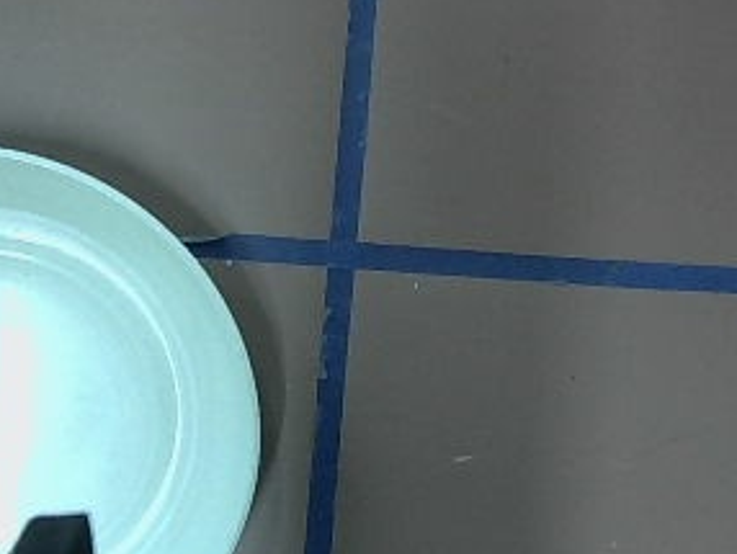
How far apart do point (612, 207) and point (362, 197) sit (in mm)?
91

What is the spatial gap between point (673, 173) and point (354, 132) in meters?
0.12

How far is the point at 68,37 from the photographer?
0.42m

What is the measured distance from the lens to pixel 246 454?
1.385 ft

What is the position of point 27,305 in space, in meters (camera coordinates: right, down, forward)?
(-0.121, 0.010, 0.428)

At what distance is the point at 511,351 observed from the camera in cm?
44.5

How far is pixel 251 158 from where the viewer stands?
0.43 m

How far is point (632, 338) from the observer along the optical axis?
0.45m

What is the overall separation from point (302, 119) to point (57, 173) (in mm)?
87

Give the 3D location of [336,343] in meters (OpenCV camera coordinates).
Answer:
(-0.012, 0.024, 0.441)

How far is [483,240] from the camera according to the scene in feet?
1.44

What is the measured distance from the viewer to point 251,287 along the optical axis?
43.6 cm

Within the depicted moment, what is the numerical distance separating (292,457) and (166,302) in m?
0.08

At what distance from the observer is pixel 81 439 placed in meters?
0.44

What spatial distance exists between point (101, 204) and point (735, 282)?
0.756 ft

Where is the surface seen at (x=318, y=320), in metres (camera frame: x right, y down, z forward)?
(-0.018, 0.016, 0.439)

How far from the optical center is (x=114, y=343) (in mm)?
431

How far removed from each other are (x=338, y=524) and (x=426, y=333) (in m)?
0.08
